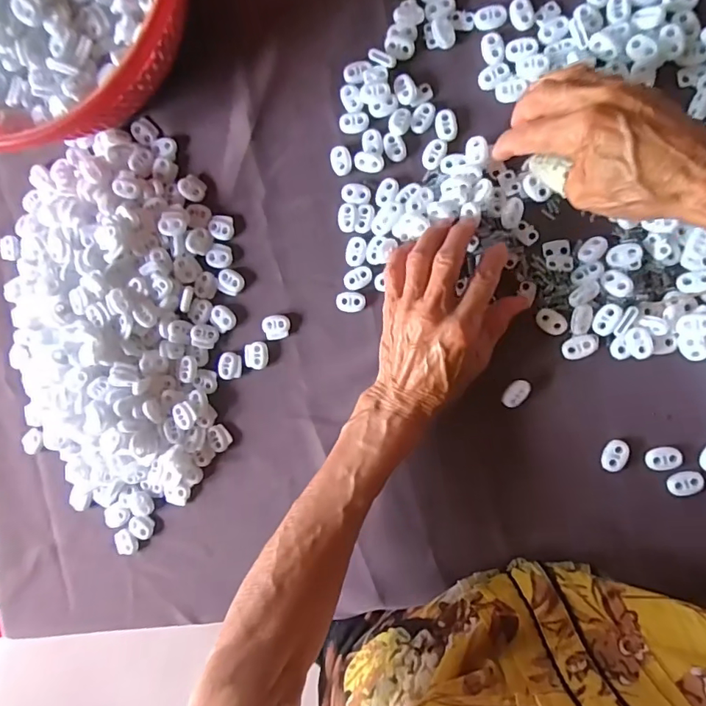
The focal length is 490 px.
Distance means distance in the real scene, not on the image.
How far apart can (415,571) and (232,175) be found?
13.72 inches

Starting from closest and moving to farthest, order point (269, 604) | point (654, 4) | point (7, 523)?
point (269, 604) < point (654, 4) < point (7, 523)

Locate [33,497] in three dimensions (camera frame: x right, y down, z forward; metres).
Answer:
(-0.288, 0.130, 0.446)

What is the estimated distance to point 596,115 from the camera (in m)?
0.27

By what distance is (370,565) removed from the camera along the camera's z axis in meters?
0.39

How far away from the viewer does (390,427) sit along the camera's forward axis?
0.34 m

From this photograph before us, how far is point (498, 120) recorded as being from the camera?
363 millimetres

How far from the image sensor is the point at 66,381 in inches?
15.83

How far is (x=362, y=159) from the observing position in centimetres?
37.7

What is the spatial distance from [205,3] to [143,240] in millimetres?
196

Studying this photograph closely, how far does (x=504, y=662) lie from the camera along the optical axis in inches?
12.51

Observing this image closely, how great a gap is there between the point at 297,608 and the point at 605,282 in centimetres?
29.9

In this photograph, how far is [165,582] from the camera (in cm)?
42.5

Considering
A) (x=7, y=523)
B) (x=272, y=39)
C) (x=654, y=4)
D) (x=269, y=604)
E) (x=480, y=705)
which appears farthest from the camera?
(x=7, y=523)

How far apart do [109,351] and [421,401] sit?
0.25 meters

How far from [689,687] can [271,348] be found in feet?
1.10

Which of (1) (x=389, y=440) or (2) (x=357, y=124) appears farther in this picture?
(2) (x=357, y=124)

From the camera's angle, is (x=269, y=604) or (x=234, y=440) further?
(x=234, y=440)

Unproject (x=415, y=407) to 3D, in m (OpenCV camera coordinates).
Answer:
(0.043, 0.037, 0.340)

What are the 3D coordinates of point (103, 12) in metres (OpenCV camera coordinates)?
(-0.170, -0.232, 0.336)

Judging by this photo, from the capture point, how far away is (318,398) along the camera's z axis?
39.7 cm

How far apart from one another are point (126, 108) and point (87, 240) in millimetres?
106

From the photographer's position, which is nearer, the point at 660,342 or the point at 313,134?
the point at 660,342
